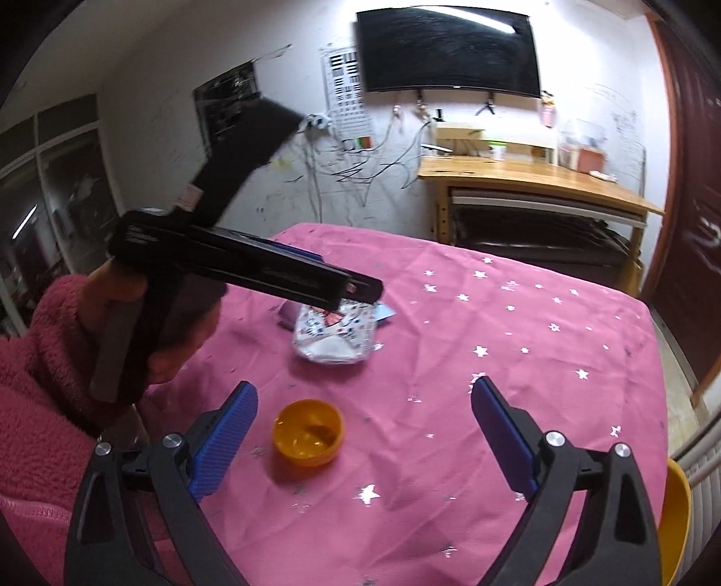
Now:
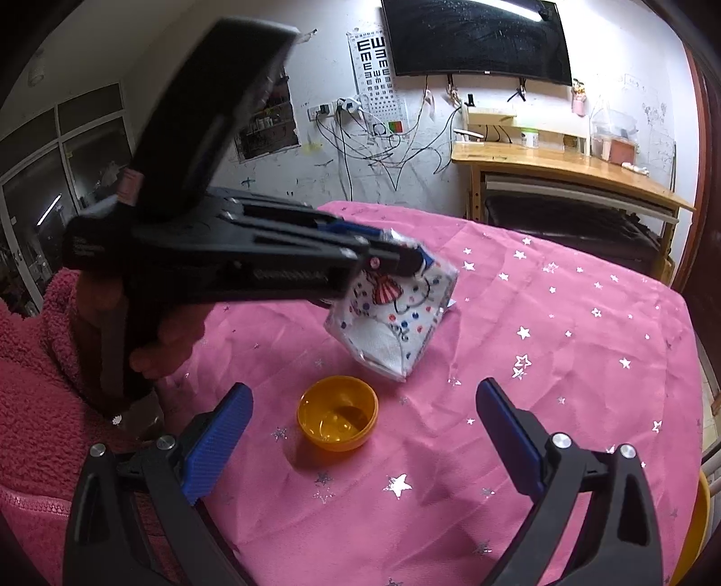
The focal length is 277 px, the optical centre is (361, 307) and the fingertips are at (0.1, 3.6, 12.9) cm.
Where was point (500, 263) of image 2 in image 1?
[460, 284]
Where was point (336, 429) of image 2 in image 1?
[308, 446]
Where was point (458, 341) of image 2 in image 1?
[418, 362]
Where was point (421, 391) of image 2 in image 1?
[383, 409]
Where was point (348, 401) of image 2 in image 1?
[317, 421]
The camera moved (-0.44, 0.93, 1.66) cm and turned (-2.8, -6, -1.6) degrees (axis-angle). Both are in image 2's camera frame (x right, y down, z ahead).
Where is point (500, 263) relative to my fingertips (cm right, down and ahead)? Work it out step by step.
Same point in image 1: (460, 284)
Lens distortion: too large to triangulate
Depth ≈ 24.9 cm
Right of the camera ≈ 13.8 cm
Down from the camera ≈ -4.4 cm
Offset = (right, down, depth) - fingertips = (13.8, -4.4, 24.9) - (0.1, 3.6, 12.9) = (13.7, -8.0, 12.0) cm
Would the fingertips close on that exact spot? no
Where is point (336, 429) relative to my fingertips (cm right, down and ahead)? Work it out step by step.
Same point in image 1: (308, 446)
Lens distortion: too large to triangulate
Depth ≈ 14.3 cm
Right of the camera ≈ -1.4 cm
Down from the camera ≈ 6.8 cm
Offset = (right, down, depth) - fingertips = (-1.4, 6.8, 14.3) - (0.1, 3.6, 12.9) = (-1.5, 3.2, 1.4) cm
Would the fingertips close on that exact spot? no
